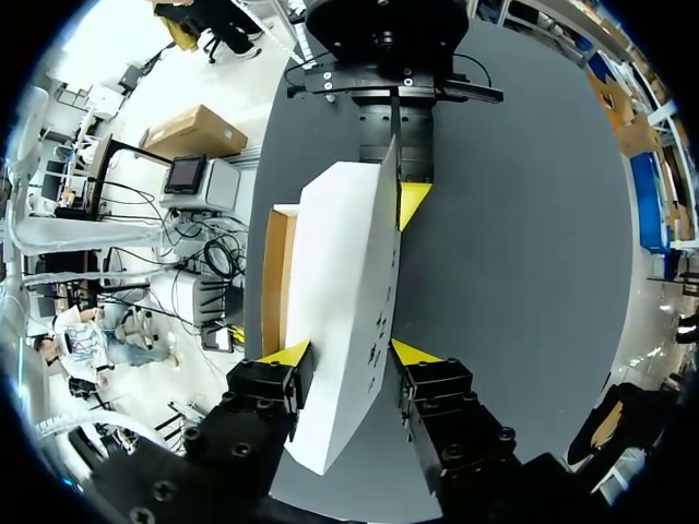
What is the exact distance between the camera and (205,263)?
3.416ft

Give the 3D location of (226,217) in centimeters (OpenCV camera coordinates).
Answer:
(-62.7, -22.5, 101.3)

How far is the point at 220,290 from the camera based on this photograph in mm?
1020

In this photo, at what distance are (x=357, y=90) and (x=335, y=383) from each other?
6.67 inches

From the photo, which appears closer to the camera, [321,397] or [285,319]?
[321,397]

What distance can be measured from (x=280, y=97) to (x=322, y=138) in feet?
0.407

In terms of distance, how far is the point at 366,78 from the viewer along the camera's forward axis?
102 mm

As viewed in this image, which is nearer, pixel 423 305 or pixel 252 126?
pixel 423 305

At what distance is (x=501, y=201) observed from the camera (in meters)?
0.239

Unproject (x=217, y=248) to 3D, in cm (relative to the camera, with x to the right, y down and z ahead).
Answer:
(-68.3, -7.4, 102.8)

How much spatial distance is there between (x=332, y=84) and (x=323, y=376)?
169mm

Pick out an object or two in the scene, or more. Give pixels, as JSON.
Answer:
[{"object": "tilted lid", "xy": [344, 273]}]

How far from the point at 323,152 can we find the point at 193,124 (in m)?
0.953

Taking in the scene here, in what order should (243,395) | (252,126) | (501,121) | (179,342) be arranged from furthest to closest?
(179,342)
(252,126)
(501,121)
(243,395)

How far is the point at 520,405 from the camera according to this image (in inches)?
9.09

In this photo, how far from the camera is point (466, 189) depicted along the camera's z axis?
24.7cm

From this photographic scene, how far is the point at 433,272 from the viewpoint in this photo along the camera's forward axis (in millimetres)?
257

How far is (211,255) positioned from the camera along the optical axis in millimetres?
1043
